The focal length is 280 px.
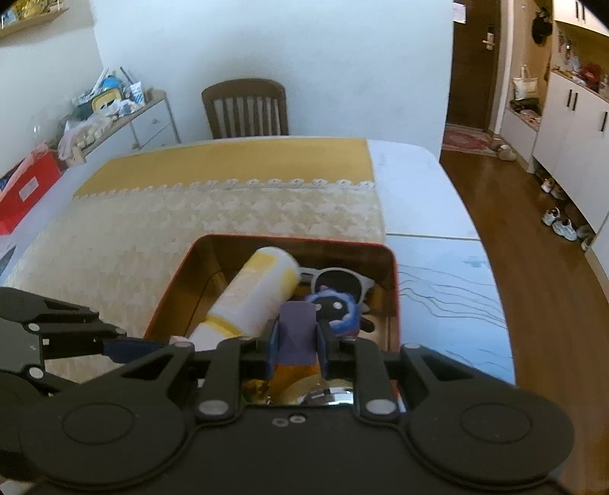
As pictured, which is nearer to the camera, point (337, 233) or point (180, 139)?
point (337, 233)

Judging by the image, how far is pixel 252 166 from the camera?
18.24 inches

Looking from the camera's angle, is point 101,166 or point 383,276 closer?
point 383,276

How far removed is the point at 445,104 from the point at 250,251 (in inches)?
46.65

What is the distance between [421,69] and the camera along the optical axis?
880mm

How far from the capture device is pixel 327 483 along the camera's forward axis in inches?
1.44

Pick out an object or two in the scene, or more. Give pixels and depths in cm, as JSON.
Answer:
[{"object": "blue round toy", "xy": [339, 310], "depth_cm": 19.8}, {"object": "chair", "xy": [246, 106], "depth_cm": 107.8}, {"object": "red tin", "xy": [392, 266], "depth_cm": 21.4}]

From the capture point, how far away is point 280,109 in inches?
37.06

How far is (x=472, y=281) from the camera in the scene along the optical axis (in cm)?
26.9

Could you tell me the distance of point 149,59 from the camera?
92.8cm

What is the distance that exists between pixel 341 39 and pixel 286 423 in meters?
1.210

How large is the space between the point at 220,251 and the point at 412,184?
300mm

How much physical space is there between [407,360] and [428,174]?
415mm

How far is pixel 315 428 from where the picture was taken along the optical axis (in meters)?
0.051

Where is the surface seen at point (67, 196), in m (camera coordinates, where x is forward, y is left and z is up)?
(0.527, 0.586, 0.163)

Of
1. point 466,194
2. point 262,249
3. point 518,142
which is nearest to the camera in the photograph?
point 262,249

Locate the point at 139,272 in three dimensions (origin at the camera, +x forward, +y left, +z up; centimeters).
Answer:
(31.9, 20.2, -1.5)

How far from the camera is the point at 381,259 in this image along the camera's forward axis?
23.2cm
